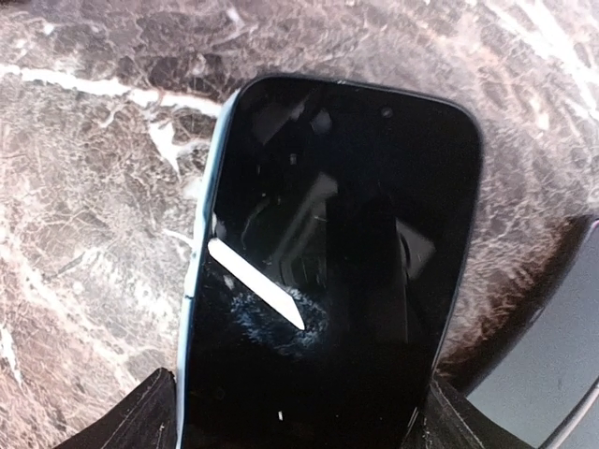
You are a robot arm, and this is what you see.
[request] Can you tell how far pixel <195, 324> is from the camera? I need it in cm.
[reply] Roughly 9.5 centimetres.
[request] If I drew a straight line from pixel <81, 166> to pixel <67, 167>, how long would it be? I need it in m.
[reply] approx 0.007 metres
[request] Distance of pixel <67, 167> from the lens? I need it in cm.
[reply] I'd estimate 10.2 centimetres.
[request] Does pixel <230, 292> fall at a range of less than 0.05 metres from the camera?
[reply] No
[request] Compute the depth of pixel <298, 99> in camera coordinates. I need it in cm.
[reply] Roughly 9.5 centimetres from the viewpoint.
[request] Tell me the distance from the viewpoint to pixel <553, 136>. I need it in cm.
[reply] It's about 10.6 centimetres away.
